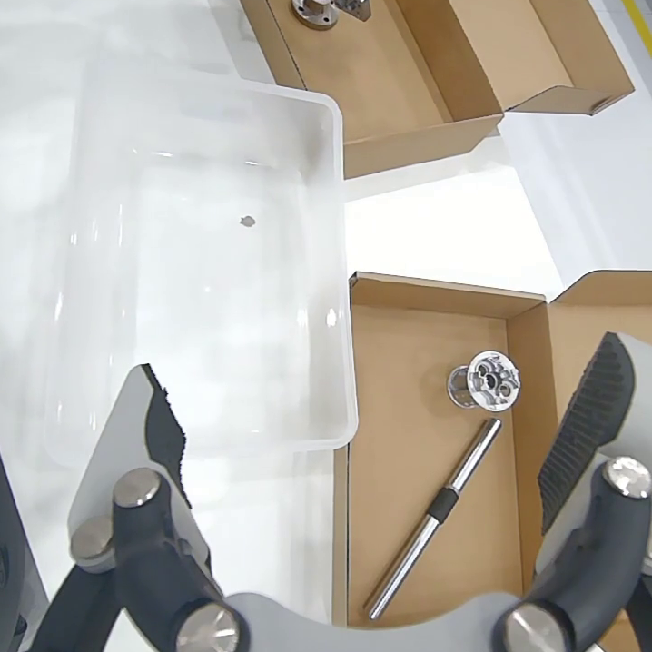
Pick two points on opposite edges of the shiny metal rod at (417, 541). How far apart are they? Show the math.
True size ≈ 21.5 cm
Endpoints: (369, 616), (498, 418)
Apparent size = √((498 - 369)² + (616 - 418)²) = 236 px
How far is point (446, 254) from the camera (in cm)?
49.6
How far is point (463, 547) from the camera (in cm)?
42.4
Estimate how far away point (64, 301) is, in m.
0.35
